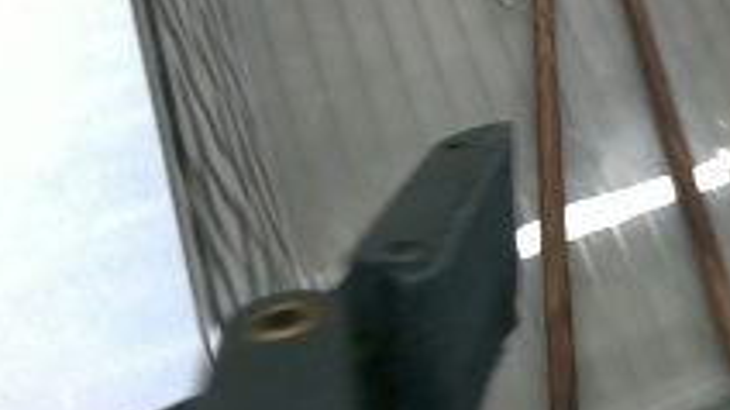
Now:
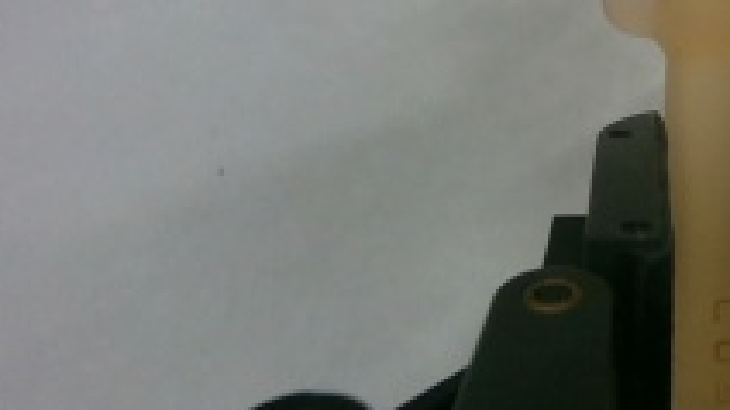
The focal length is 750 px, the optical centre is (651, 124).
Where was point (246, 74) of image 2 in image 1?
out of view
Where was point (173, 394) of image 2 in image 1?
out of view
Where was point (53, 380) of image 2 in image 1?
out of view
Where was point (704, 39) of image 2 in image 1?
out of view
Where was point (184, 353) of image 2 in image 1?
out of view
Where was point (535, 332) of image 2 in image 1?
on the gripper
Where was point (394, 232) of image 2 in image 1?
out of view
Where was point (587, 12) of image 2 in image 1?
out of view
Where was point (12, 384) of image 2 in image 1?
out of view
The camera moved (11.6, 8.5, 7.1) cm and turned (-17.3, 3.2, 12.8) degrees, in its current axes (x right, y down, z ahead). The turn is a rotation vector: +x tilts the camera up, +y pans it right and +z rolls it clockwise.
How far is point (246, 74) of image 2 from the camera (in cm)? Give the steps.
Match in image 1: out of view, so can't triangulate
Estimated depth: about 12.9 cm
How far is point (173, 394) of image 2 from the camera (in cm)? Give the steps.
Match in image 1: out of view, so can't triangulate
Estimated depth: about 11.9 cm
